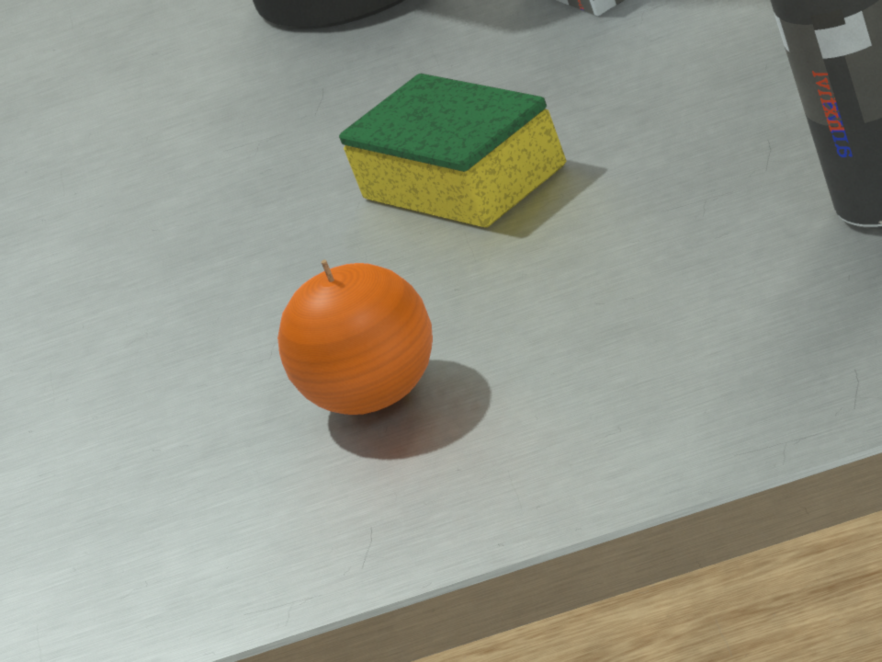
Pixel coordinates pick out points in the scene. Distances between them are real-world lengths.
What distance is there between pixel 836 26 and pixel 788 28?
2.3cm

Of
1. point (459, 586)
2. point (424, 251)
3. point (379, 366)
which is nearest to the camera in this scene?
point (459, 586)

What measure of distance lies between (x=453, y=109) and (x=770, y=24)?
0.567ft

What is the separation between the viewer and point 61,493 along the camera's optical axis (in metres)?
1.42

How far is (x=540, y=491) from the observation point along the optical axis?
129.6 centimetres

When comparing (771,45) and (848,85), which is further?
(771,45)

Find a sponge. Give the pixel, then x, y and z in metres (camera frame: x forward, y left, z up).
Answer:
(453, 149), at (1.487, -0.006, 0.086)

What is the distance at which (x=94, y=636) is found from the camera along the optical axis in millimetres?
1314

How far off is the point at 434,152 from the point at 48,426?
222 millimetres

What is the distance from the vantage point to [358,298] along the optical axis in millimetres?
1357

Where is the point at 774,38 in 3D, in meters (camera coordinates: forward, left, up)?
(1.559, -0.165, 0.145)

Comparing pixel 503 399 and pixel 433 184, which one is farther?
pixel 433 184

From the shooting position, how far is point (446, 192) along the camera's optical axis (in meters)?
1.50

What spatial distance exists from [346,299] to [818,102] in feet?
0.72

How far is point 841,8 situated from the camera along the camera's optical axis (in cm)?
131.6

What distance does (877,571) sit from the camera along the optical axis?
8.331 ft

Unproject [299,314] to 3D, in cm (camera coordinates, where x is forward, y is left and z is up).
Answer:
(136.3, 6.1, 0.7)

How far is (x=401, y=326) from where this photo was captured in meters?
1.36
